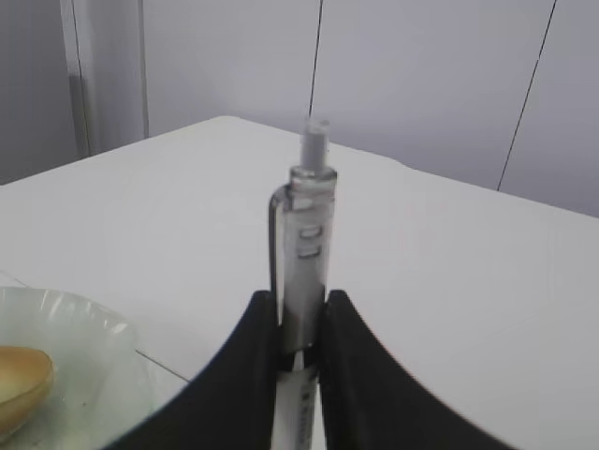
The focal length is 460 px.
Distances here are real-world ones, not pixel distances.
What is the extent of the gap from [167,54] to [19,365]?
2.828ft

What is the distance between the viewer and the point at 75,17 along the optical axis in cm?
112.3

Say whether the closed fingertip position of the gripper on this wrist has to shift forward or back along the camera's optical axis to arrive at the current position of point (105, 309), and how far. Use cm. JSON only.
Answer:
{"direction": "forward", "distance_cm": 24.4}

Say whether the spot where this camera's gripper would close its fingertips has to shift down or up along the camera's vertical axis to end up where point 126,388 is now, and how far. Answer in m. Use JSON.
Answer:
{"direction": "down", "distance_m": 0.096}

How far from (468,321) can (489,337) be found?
0.03 m

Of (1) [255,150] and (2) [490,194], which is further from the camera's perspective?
(1) [255,150]

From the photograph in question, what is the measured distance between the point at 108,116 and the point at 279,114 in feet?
1.73

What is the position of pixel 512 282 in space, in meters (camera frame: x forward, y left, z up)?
(0.520, -0.237, -0.084)

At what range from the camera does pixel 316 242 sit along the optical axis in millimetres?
102

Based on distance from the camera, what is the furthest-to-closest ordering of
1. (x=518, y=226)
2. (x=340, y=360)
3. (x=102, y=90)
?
(x=102, y=90)
(x=518, y=226)
(x=340, y=360)

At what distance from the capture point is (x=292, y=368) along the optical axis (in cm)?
11.2

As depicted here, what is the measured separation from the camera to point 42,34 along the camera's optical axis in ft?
3.57

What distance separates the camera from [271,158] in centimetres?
80.8

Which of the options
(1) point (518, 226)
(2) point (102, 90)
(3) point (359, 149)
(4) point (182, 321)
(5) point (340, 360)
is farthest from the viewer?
(2) point (102, 90)

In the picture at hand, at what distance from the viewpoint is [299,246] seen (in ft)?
0.33

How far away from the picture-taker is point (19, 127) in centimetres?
110.6

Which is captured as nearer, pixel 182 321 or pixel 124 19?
pixel 182 321

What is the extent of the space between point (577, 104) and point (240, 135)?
58.0 cm

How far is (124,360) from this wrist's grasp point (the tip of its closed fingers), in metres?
0.25

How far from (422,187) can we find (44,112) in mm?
948

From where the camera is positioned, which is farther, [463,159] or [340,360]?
[463,159]

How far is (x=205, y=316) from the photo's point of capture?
0.44 m

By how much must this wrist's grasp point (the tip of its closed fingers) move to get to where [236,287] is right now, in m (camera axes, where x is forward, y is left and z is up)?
(0.361, 0.068, -0.058)

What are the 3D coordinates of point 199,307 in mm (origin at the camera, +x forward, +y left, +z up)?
(450, 100, -98)

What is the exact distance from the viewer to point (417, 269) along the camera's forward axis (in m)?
0.53

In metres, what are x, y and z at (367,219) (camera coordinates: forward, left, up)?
(0.631, -0.090, -0.017)

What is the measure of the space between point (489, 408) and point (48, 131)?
1181mm
